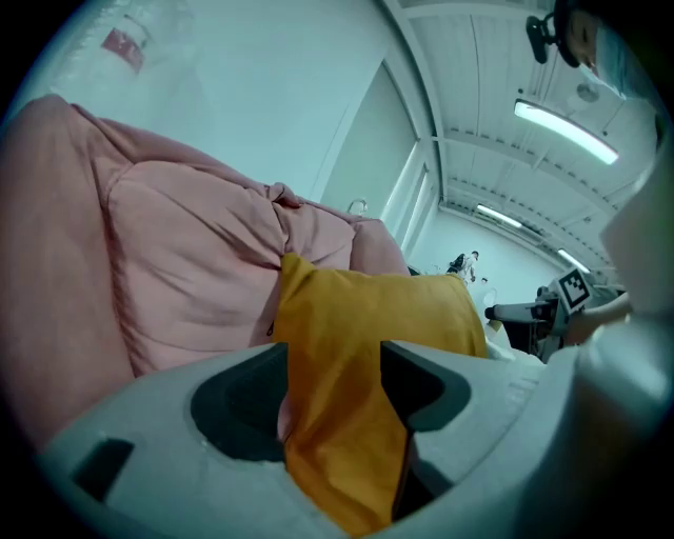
Input: Point to any orange fabric, then give the depth in cm.
Output: 359,347, 14.9 cm
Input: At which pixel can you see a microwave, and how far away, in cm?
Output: not in frame
